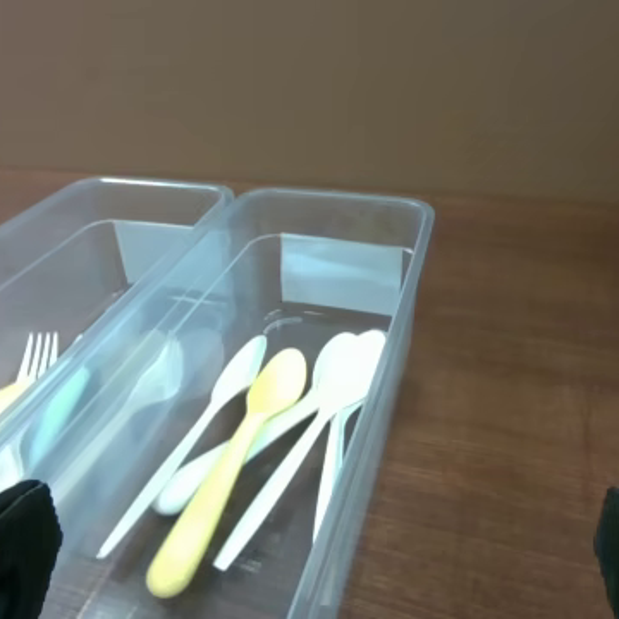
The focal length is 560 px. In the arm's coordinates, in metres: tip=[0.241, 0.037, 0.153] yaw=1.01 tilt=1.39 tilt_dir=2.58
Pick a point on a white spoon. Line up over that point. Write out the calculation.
White spoon: pixel (181, 489)
Spot straight below the gripper: below the image
Gap right in the image: about -0.081 m
Gap up in the image: about 0.126 m
Image right, in the arm's axes = (cos(yaw), sin(yaw)) = (cos(1.01), sin(1.01)) = (0.532, 0.847)
Image up, in the arm's axes = (-sin(yaw), cos(yaw)) = (-0.847, 0.532)
Move = gap right * image right + gap up * image up = -0.081 * (0.532, 0.847) + 0.126 * (-0.847, 0.532) = (-0.150, -0.002) m
New position = tip + move = (0.241, 0.037) + (-0.150, -0.002) = (0.091, 0.035) m
Length of the move = sqrt((-0.150)^2 + (-0.002)^2) = 0.150 m
Lined up already (within 0.02 m)? 0.150 >= 0.02, so no
